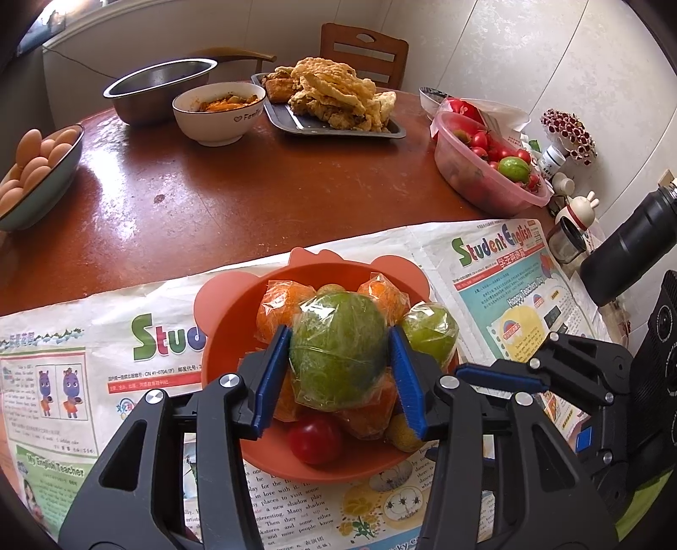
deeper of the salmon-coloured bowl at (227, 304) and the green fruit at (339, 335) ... salmon-coloured bowl
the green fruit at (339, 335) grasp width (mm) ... 41
